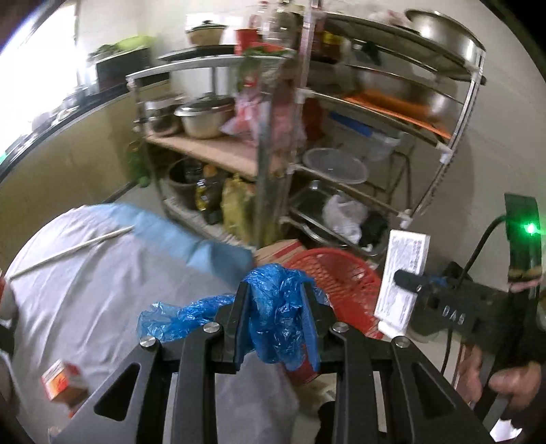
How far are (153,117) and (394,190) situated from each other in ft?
3.395

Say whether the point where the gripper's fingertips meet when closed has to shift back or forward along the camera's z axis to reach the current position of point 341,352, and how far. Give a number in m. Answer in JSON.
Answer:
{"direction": "back", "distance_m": 0.063}

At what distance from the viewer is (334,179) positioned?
18.31 inches

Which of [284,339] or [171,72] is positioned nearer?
[284,339]

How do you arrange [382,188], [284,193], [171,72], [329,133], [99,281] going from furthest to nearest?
[171,72] > [382,188] > [329,133] > [284,193] > [99,281]

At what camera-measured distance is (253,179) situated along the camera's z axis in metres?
0.533

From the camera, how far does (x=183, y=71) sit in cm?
97.2

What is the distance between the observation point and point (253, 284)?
13.0 centimetres

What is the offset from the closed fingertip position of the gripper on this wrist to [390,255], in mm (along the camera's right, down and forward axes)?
(130, -12, 75)

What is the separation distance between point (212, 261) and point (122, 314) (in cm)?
18.5

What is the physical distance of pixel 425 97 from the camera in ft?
0.927

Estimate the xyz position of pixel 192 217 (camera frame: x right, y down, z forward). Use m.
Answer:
(-0.383, -0.085, 0.949)

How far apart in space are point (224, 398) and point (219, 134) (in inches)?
28.99

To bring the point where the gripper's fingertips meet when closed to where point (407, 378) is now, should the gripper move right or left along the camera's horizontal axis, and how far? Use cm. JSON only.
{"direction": "right", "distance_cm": 4.4}

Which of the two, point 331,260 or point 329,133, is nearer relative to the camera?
point 331,260

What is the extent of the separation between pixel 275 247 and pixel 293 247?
0.056 meters

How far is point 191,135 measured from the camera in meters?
0.658

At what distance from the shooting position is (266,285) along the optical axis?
128 millimetres

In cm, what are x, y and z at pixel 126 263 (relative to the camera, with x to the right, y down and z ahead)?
(-27.0, 5.3, 31.8)

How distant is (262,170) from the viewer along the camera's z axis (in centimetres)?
50.2

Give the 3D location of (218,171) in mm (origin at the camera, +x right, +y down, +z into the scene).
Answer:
(-209, -244, 767)

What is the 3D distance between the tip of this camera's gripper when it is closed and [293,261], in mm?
299

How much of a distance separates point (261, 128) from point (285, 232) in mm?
357

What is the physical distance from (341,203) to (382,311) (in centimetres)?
50.1

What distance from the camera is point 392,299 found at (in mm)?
192

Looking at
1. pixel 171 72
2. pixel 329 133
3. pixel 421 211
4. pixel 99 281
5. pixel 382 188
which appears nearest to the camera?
pixel 99 281
